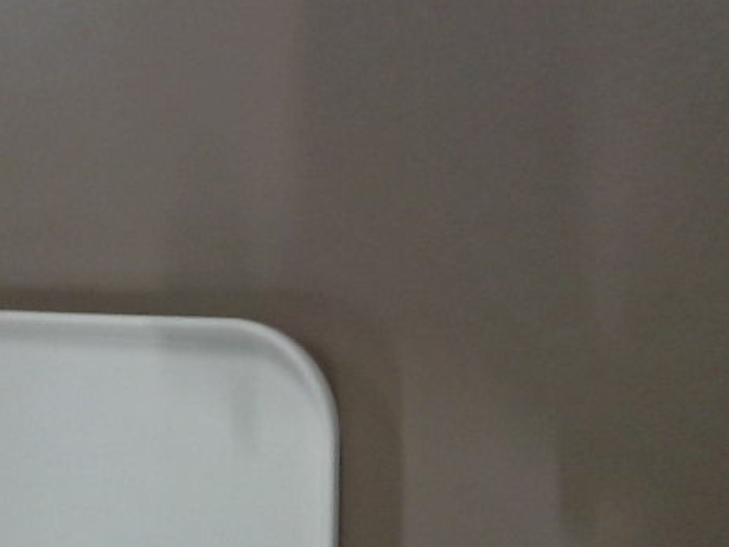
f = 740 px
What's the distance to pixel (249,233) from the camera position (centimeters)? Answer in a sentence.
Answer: Measured from the camera, pixel (249,233) is 23.5 centimeters away.
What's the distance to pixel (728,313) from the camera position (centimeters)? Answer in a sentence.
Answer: Measured from the camera, pixel (728,313) is 18.5 centimeters away.
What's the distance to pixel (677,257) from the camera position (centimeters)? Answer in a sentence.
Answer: Measured from the camera, pixel (677,257) is 18.9 centimeters away.
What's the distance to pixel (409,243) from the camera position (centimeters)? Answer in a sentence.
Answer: Measured from the camera, pixel (409,243) is 21.5 centimeters away.
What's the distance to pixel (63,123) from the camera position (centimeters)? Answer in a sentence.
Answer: Measured from the camera, pixel (63,123) is 26.4 centimeters away.
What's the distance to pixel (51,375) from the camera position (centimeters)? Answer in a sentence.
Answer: Measured from the camera, pixel (51,375) is 25.9 centimeters away.
